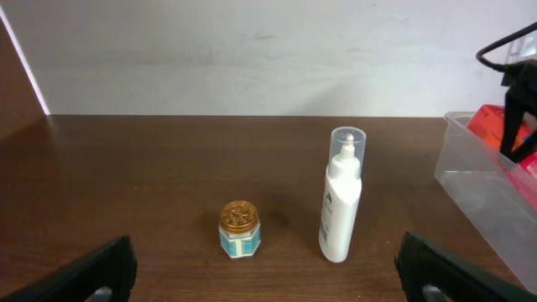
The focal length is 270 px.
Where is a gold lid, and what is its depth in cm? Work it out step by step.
Pixel: (239, 218)
Edges: (221, 217), (258, 217)
Size in the image = 258 − 221 = 37 px
Real size ≈ 3.8 cm
Depth = focal length × real size / size in the image = 270 × 3.8 / 37 = 27.7 cm
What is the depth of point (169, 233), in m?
0.325
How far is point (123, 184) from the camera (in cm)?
41.0
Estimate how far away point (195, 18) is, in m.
0.537
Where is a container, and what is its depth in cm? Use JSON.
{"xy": [476, 174], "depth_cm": 32.8}
